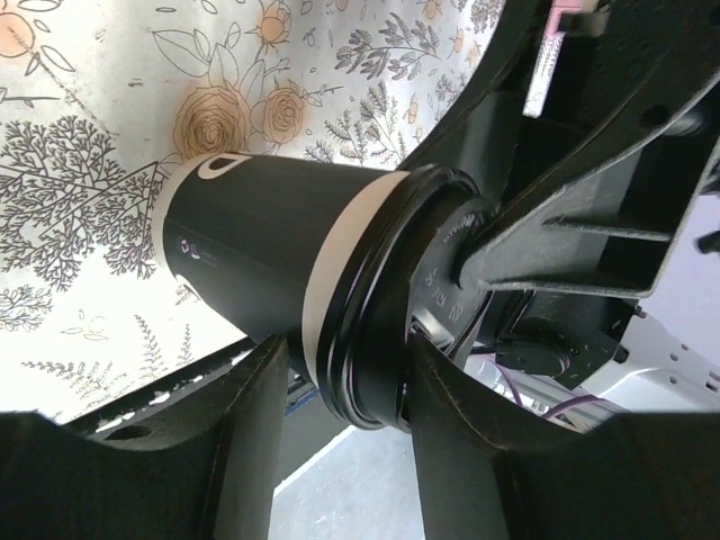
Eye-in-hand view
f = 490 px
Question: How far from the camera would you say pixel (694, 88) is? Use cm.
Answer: Roughly 15 centimetres.

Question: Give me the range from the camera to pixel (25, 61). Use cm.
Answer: Roughly 14 centimetres.

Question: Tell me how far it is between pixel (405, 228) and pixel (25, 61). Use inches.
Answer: Roughly 5 inches.

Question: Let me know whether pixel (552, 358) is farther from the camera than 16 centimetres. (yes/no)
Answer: Yes.

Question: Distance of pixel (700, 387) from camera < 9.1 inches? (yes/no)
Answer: No.

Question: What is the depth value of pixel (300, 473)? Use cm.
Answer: Roughly 35 centimetres.

